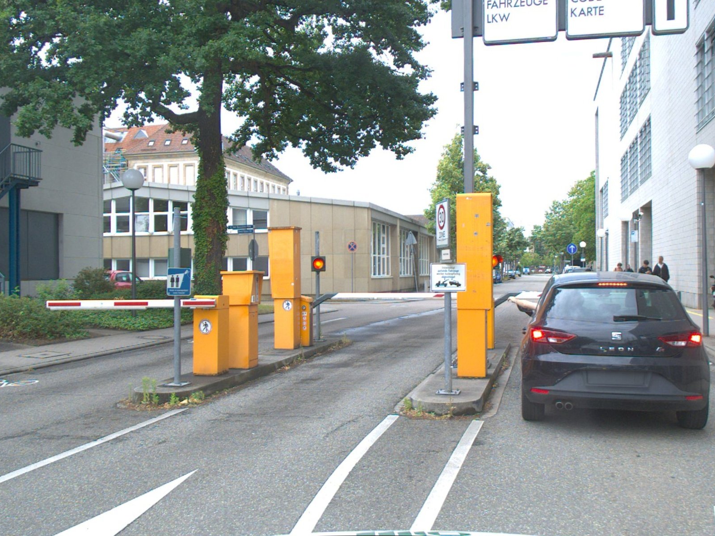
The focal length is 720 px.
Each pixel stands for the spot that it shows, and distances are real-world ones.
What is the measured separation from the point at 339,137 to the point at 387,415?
19778 mm

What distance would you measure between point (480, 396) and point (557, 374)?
1345 millimetres

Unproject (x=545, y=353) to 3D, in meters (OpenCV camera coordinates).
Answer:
(1.76, 0.76, 6.70)

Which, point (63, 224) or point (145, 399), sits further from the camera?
point (63, 224)

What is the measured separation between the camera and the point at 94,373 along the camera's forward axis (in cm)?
1116

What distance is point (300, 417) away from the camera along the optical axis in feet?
24.6

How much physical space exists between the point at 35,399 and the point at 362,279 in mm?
30250

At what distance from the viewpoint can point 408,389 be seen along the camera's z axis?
29.5 ft

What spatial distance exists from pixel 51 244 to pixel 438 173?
31189 mm

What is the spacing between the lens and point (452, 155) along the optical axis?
52.8 metres

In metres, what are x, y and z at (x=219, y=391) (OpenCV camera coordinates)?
(-1.71, 1.47, 9.01)

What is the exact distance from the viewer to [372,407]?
7822 mm

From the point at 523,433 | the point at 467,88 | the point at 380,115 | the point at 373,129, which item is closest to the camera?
the point at 523,433

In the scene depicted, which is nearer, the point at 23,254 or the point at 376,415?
the point at 376,415

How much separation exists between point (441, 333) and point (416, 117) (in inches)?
342

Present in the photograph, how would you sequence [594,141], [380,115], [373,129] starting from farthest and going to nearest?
1. [594,141]
2. [380,115]
3. [373,129]

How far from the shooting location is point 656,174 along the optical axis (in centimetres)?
3451

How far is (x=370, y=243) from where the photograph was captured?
4167 cm

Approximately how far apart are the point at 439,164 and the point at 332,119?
26.6 metres

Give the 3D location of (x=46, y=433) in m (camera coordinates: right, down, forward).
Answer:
(-3.01, 1.53, 7.06)

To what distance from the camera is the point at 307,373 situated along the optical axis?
10633 mm

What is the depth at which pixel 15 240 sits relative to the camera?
22.8 m

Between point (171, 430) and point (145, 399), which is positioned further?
point (145, 399)
